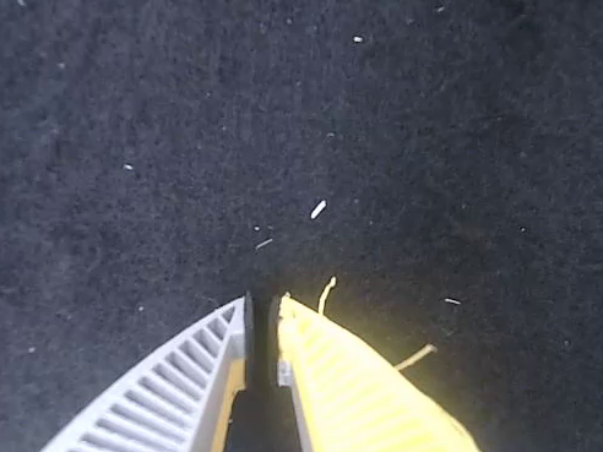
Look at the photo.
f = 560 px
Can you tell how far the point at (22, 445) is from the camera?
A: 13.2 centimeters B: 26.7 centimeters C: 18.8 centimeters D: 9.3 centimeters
A
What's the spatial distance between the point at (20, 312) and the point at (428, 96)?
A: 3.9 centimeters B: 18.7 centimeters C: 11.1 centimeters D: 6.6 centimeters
C
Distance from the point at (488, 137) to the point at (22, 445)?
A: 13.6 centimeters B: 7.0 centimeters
A
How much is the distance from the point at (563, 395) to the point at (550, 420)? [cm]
0.8 centimeters
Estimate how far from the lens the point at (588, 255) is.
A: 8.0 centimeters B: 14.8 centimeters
B
